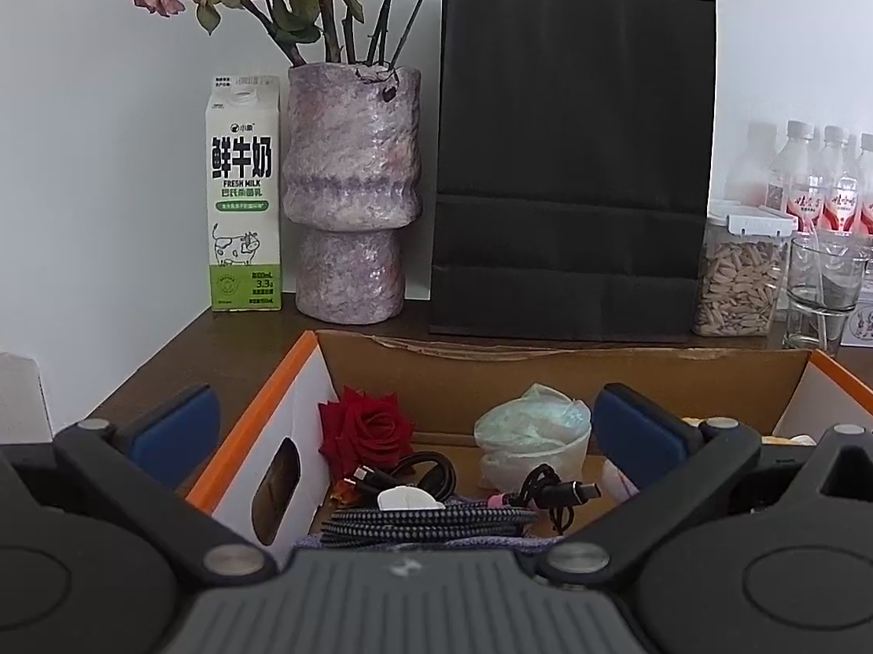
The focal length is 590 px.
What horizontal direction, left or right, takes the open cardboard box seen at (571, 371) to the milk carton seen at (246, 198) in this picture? left
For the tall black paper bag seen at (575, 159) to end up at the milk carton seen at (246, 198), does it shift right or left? left
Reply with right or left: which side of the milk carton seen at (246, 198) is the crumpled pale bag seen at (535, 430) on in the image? right
